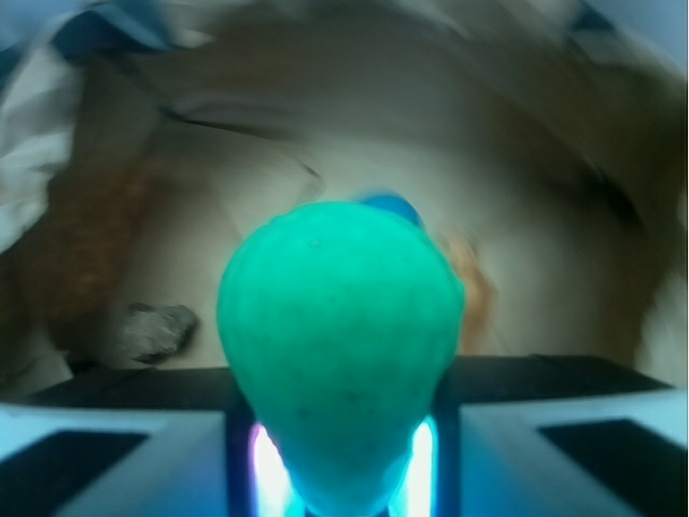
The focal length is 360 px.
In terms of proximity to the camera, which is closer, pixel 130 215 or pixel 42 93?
pixel 42 93

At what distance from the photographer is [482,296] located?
0.17 meters

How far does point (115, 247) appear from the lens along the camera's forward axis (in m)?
0.20

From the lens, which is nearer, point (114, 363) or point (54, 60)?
point (54, 60)

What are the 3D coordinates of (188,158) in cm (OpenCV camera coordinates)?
(-8.1, -6.2, 20.6)

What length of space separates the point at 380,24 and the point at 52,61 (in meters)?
0.11

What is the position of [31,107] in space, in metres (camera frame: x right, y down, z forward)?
(-0.090, -0.048, 0.099)

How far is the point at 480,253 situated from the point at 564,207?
2.10 inches

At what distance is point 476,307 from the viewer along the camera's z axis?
16.6cm

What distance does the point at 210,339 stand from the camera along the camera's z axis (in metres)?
0.19

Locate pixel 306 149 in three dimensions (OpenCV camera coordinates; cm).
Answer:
(-1.2, -6.5, 20.1)

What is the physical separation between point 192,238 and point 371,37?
13.6 centimetres

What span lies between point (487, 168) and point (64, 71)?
191 millimetres

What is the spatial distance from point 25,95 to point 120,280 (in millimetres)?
122

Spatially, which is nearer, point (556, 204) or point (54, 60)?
point (54, 60)

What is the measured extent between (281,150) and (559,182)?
0.506ft

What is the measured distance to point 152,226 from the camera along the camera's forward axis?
203 millimetres

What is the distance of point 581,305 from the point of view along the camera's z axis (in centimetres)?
17.6

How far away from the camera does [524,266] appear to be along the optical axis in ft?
0.60

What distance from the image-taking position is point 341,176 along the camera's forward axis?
19.8cm

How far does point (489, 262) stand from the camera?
0.19 m
